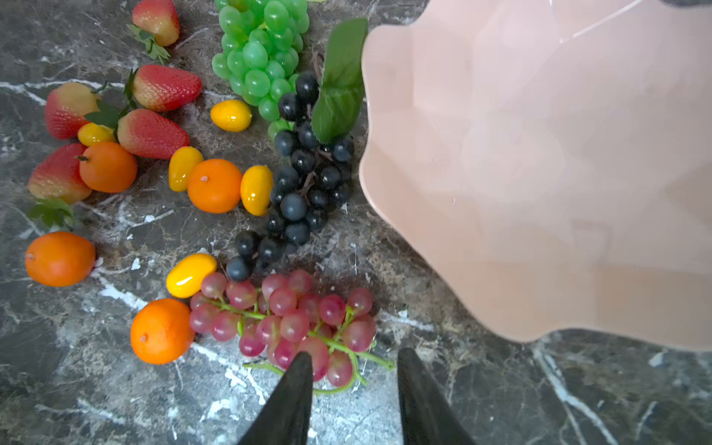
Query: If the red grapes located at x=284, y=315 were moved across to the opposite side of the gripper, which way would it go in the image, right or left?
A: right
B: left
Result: A
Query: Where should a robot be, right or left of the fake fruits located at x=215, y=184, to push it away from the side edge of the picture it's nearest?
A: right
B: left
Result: B
